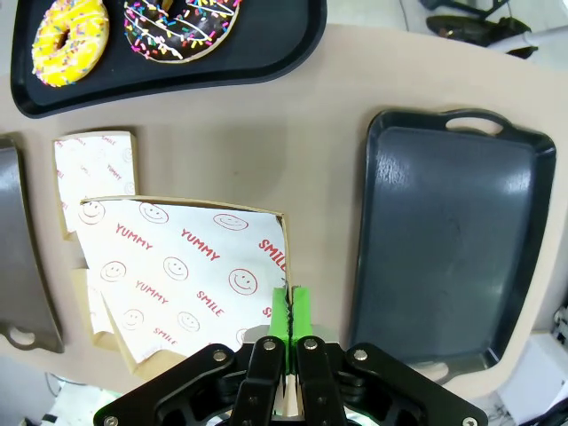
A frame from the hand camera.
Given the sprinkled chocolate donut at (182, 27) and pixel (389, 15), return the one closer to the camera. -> sprinkled chocolate donut at (182, 27)
